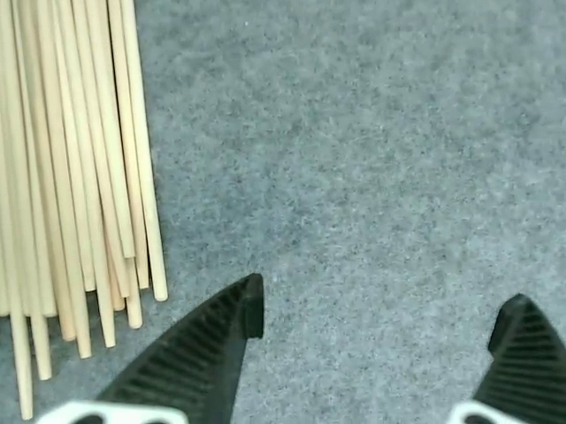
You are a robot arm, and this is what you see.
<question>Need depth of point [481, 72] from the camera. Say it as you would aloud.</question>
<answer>two hundred one millimetres</answer>
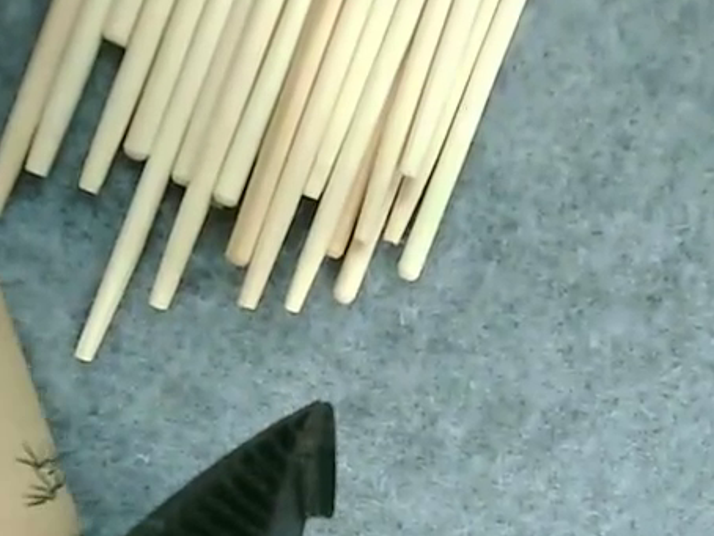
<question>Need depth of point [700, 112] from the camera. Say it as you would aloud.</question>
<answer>one hundred seventy-four millimetres</answer>
